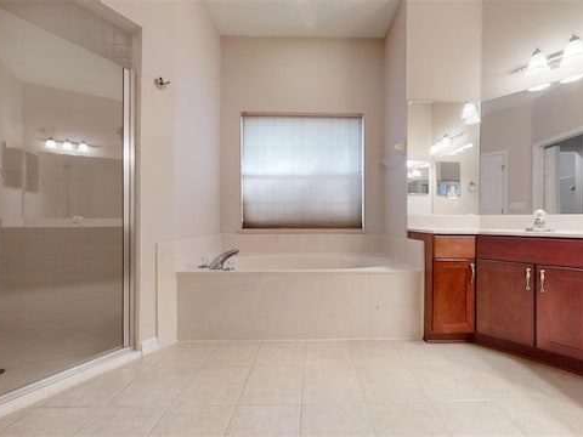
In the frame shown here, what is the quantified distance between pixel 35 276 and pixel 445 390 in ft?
8.57

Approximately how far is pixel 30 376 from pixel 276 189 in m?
2.36

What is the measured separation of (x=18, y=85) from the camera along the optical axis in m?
2.29

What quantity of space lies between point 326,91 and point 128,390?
9.96 ft

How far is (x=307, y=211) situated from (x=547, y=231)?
2.12m

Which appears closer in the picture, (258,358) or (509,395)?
(509,395)

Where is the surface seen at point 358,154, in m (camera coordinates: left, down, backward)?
(-0.73, -0.68, -3.50)

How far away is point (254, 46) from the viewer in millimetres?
3486

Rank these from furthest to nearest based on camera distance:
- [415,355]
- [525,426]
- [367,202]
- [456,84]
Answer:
[367,202]
[456,84]
[415,355]
[525,426]

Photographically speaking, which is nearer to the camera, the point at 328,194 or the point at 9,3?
the point at 9,3

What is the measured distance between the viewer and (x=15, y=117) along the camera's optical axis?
2.25m

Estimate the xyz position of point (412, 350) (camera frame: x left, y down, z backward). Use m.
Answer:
(-0.82, 0.89, -2.19)

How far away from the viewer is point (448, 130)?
2.70 m

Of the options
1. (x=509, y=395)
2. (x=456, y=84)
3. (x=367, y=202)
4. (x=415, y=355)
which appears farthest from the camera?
(x=367, y=202)

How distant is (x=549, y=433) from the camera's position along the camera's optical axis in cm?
130

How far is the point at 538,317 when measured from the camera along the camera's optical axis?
1.88 m

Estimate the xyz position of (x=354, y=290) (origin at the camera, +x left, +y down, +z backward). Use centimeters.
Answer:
(-47, 53, -241)

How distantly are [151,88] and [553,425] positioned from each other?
290cm

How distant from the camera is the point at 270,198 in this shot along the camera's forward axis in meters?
3.55

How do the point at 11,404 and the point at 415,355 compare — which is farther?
the point at 415,355

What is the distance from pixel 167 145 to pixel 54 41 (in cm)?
94

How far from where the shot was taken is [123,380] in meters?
1.93

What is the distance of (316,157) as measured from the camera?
11.6 ft
